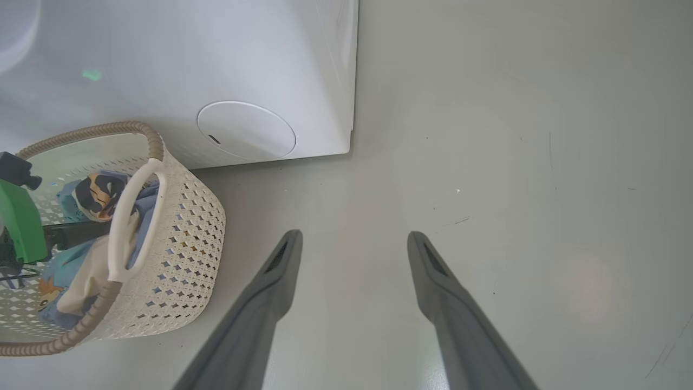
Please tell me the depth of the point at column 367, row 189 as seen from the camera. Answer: 0.331 meters.
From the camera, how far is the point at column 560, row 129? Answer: 0.304 meters.
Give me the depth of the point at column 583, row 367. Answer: 0.217 meters.
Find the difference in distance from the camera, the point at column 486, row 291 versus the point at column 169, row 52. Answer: 0.058 meters.
